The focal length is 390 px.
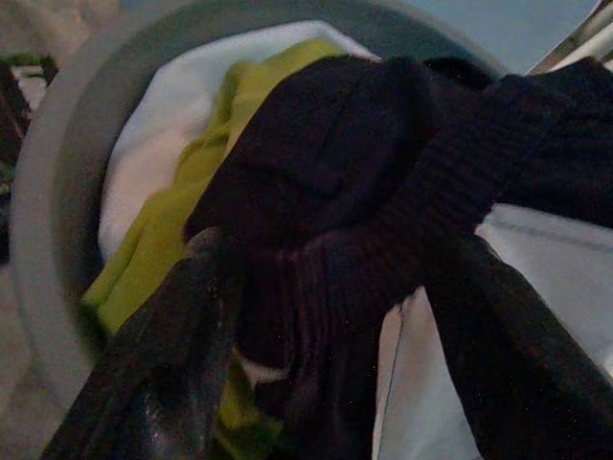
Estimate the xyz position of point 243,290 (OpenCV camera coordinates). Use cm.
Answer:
(-1.8, 1.7, 11.0)

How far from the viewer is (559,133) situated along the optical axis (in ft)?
0.384

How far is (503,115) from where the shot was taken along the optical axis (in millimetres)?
118

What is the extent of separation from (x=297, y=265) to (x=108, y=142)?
4.85 inches

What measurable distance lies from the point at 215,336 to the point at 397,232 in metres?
0.061

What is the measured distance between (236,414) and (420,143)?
0.106m

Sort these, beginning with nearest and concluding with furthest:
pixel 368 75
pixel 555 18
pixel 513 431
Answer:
1. pixel 513 431
2. pixel 368 75
3. pixel 555 18

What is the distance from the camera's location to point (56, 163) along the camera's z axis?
0.457 feet

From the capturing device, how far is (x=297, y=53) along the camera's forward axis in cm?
22.1

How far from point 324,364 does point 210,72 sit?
0.171 metres

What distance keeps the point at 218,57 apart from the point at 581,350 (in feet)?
0.713

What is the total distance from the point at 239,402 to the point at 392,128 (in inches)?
4.01

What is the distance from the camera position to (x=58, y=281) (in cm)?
11.9

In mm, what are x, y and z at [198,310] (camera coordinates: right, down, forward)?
(-20, 14, 69)

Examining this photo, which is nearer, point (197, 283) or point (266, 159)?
point (197, 283)

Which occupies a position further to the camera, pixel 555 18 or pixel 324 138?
pixel 555 18

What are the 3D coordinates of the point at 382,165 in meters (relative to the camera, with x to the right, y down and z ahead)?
(0.023, -0.020, 0.124)

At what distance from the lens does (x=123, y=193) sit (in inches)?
6.09

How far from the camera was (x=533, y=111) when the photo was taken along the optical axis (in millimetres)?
117

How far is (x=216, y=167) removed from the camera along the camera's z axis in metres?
0.153

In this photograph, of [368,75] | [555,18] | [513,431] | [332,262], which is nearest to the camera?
[513,431]

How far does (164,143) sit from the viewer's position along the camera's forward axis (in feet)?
0.579

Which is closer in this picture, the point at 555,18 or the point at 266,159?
the point at 266,159
